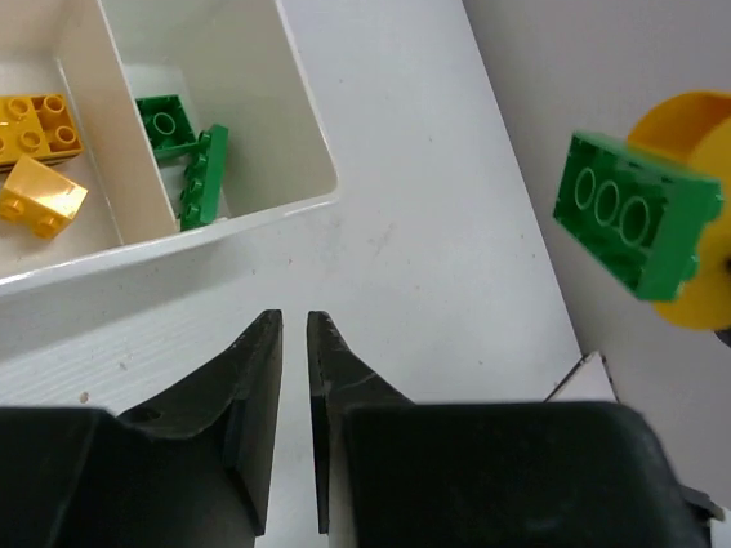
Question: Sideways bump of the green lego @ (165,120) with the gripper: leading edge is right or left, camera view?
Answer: left

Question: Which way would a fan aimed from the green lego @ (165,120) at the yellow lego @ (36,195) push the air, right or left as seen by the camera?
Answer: left

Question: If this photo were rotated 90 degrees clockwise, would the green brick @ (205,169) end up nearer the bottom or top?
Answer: top

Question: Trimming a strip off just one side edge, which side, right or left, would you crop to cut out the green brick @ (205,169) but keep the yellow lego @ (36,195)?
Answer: right

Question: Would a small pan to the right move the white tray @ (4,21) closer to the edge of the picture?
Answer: yes

